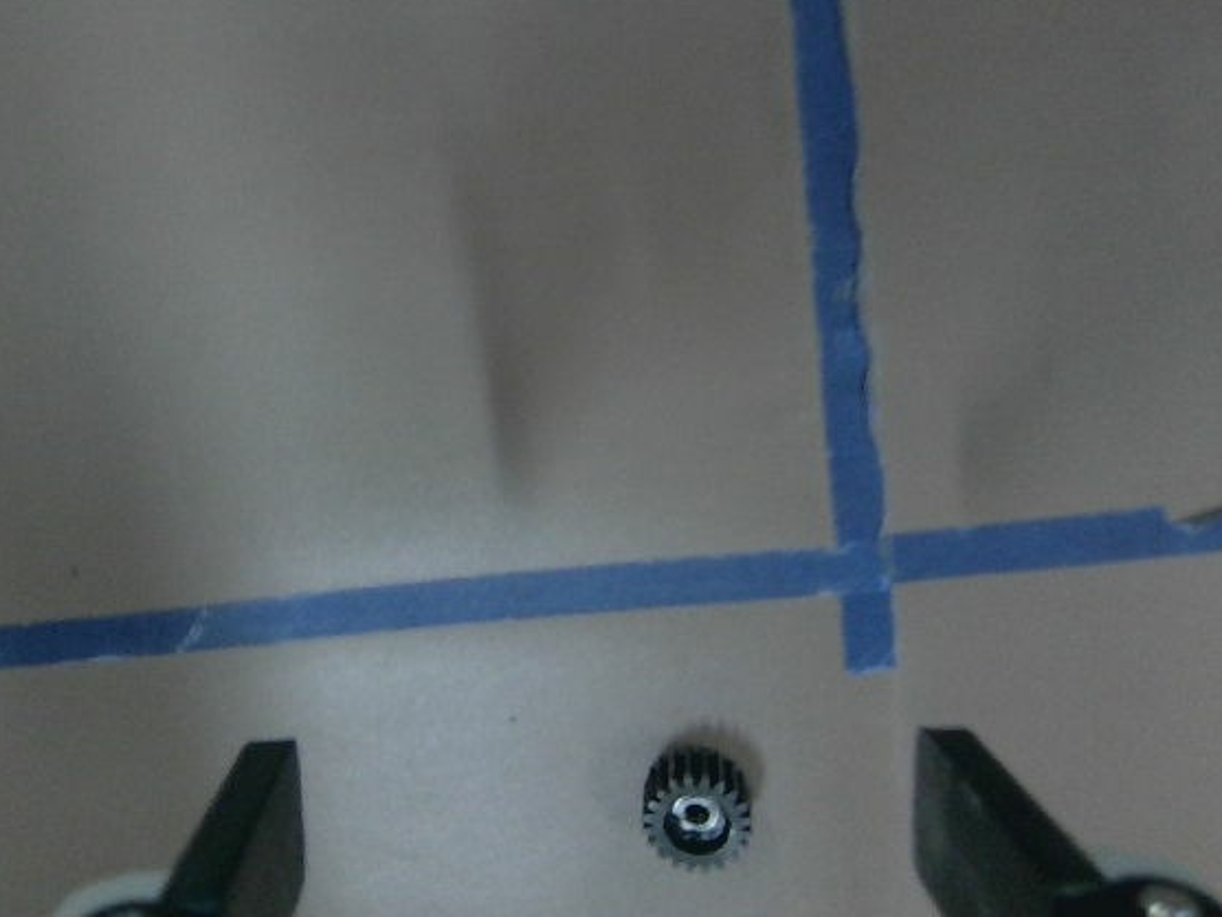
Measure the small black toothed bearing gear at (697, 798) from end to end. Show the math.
True span ≈ 2.6 cm
Endpoints: (697, 746), (697, 867)
Span in pixels = 867 - 746 = 121 px
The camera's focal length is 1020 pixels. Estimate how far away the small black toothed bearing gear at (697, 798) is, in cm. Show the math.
Depth = focal length × true span / span in pixels = 1020 × 2.6 / 121 = 21.9 cm
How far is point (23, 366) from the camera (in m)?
0.214
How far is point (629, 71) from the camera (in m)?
0.187
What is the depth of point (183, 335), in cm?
20.8
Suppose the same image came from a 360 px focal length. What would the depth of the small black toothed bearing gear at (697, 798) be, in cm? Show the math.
Depth = focal length × true span / span in pixels = 360 × 2.6 / 121 = 7.7 cm
